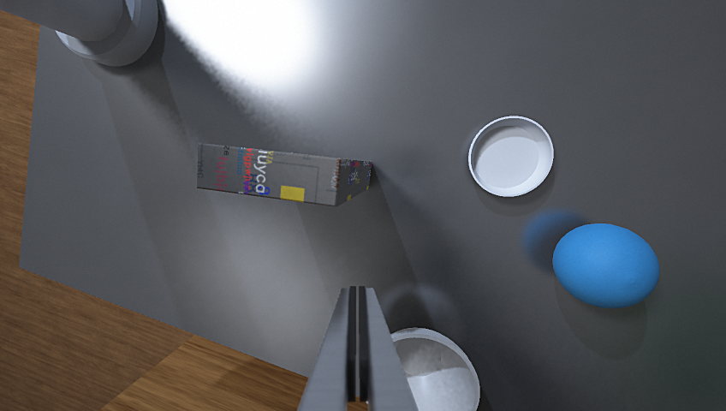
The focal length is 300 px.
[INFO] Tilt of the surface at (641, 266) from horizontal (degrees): 21
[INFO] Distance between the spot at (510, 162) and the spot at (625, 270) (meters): 0.10
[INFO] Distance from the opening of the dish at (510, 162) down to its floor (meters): 0.01
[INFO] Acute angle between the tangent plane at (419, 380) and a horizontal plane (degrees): 47
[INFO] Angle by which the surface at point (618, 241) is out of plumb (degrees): 41
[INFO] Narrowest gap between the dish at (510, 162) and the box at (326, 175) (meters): 0.07
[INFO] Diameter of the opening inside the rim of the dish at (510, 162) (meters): 0.06
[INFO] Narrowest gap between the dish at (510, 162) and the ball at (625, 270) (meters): 0.04
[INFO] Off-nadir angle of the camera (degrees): 12
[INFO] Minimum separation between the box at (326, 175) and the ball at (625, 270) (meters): 0.14
